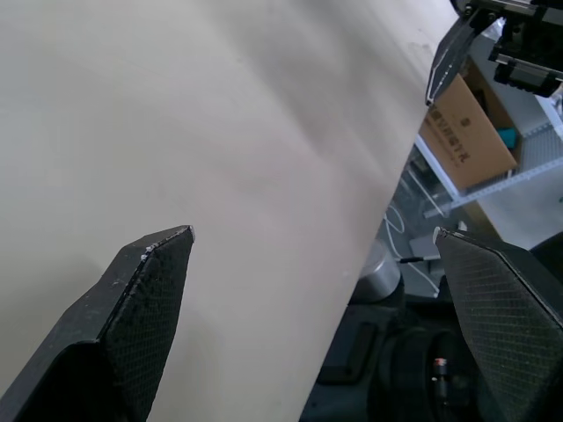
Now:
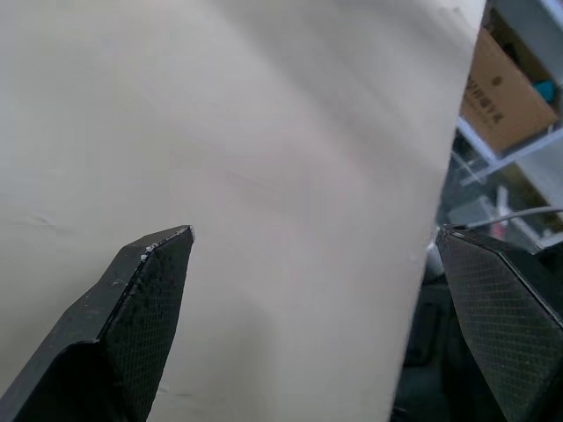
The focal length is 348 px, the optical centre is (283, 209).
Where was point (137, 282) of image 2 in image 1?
on the gripper
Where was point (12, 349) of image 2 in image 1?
out of view
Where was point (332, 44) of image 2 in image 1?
[293, 55]
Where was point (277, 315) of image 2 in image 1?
hidden
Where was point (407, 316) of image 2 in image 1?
[325, 326]
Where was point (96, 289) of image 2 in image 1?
on the gripper
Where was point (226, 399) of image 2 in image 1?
hidden
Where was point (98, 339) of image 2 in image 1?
on the gripper
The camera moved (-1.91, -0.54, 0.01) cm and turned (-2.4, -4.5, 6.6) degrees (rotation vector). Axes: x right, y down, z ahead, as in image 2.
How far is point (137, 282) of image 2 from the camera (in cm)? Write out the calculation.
Match in image 1: it moves with the camera, so can't triangulate
Estimated depth: about 6.5 cm
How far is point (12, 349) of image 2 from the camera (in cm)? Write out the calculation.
Match in image 1: out of view, so can't triangulate
Estimated depth: about 8.0 cm
